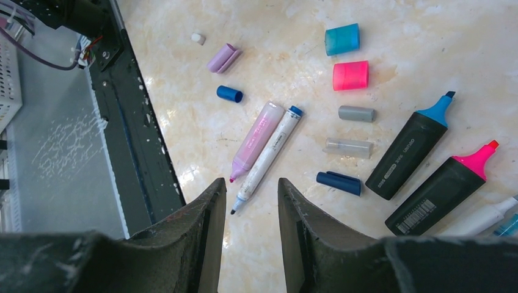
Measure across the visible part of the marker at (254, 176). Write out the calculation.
Actual span ≈ 13.8 cm
Endpoints: (231, 213), (297, 108)
Apparent span = √((297 − 231)² + (213 − 108)²) = 124 px
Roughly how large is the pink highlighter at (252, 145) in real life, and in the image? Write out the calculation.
Actual span ≈ 10.2 cm
Endpoints: (230, 182), (277, 105)
Apparent span = √((277 − 230)² + (182 − 105)²) = 90 px
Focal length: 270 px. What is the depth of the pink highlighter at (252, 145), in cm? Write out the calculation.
Distance = focal length × actual span / apparent span = 270 × 10.2 / 90 = 30.6 cm
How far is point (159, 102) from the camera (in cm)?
40.6
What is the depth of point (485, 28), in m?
0.208
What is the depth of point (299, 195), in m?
0.118
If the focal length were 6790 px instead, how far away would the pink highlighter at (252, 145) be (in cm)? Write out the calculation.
Distance = focal length × actual span / apparent span = 6790 × 10.2 / 90 = 769.5 cm
